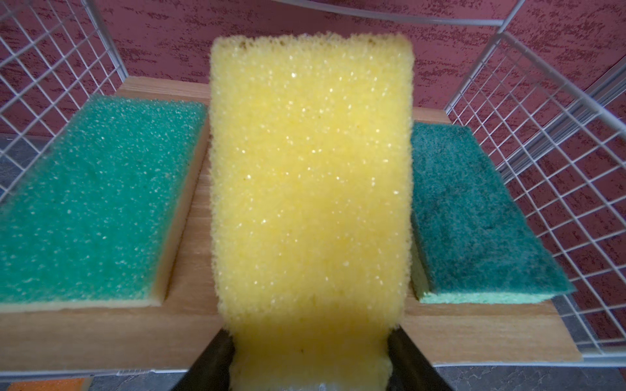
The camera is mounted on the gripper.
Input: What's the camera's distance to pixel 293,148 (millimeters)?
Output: Looks like 66mm.
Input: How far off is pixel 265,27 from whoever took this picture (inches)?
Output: I'd say 13in.
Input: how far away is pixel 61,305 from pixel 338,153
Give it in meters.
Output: I get 0.12m.
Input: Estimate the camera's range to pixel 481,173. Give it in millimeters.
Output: Depth: 145mm.
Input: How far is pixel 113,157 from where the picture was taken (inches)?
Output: Roughly 5in from the viewpoint.
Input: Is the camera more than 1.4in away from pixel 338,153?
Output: yes
